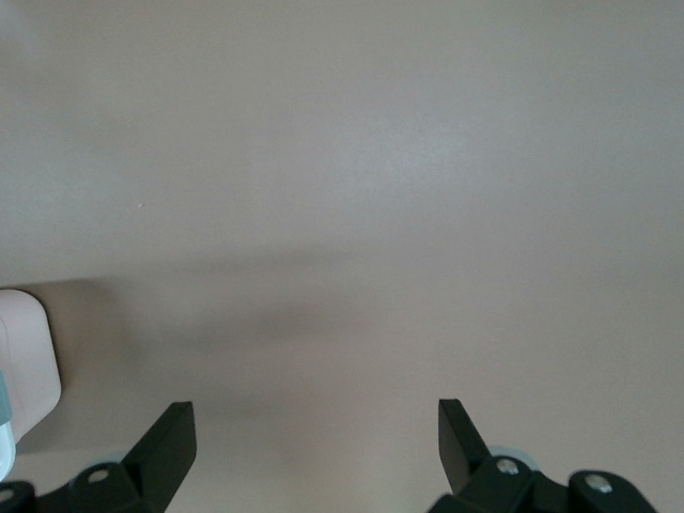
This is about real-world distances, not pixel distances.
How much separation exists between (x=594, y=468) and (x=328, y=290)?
51.5cm

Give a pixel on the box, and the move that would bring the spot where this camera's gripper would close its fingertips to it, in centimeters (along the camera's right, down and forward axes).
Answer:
(24, 369), offset (-40.6, 8.5, 36.9)

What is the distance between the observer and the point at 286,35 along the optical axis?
1.819 feet

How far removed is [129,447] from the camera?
0.640 meters

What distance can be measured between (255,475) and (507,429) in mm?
402

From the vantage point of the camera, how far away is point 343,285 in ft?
1.989

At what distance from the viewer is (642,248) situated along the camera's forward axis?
23.70 inches

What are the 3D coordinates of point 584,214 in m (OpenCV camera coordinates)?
(0.347, -0.064, 0.594)

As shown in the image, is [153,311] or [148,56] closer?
[148,56]

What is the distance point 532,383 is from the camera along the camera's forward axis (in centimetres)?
63.2

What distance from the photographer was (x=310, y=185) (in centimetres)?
58.4

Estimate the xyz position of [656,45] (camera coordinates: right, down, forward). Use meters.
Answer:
(0.427, -0.291, 0.561)

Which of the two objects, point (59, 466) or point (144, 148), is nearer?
point (144, 148)

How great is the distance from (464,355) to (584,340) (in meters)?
0.183

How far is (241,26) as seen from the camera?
1.811ft

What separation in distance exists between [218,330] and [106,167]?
281 mm

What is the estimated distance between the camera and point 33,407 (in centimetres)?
55.0
